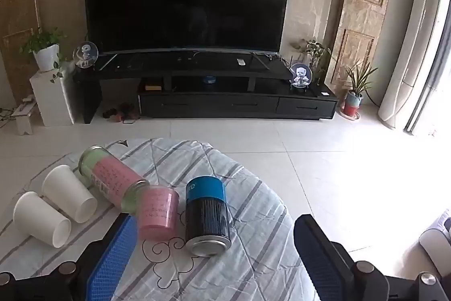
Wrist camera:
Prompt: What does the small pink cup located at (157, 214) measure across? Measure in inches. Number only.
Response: 2.3

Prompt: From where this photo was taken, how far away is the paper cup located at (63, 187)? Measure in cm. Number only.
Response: 34.9

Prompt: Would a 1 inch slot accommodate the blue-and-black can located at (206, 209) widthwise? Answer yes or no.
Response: No

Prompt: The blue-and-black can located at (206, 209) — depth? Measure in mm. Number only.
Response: 345

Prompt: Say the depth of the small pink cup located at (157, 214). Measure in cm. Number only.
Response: 33.9

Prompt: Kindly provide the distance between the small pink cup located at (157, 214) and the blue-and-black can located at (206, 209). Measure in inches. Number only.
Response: 2.8

